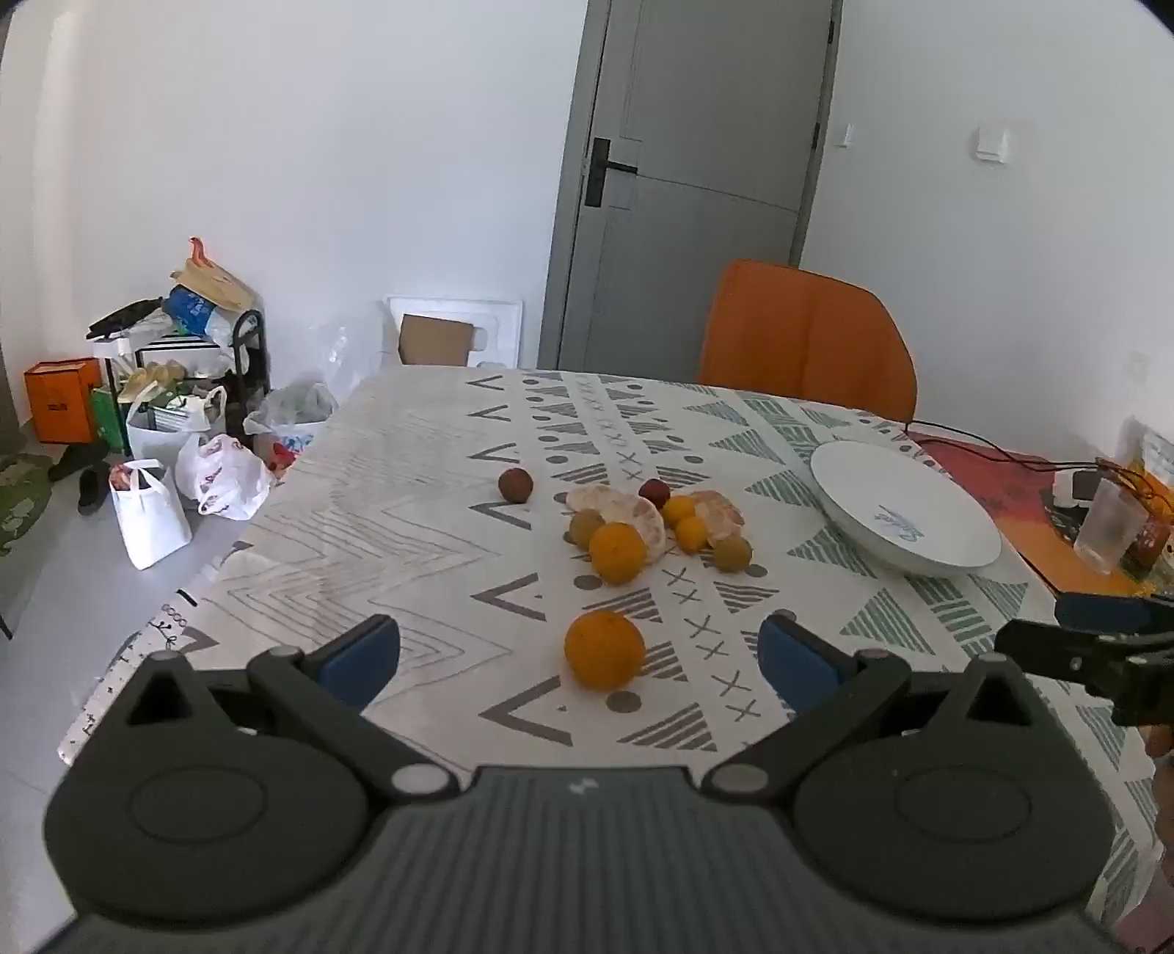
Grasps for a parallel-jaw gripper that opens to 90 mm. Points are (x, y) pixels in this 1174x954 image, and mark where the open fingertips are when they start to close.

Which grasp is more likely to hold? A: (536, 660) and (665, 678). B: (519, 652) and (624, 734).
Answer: A

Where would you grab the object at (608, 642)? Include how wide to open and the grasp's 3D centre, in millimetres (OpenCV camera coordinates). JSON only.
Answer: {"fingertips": [[536, 650], [667, 671]], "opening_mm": 71, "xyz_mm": [10, 90, 278]}

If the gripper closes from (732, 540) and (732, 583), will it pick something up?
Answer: No

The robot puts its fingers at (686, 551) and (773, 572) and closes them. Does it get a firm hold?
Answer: Yes

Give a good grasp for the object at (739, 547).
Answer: [[704, 553], [756, 564]]

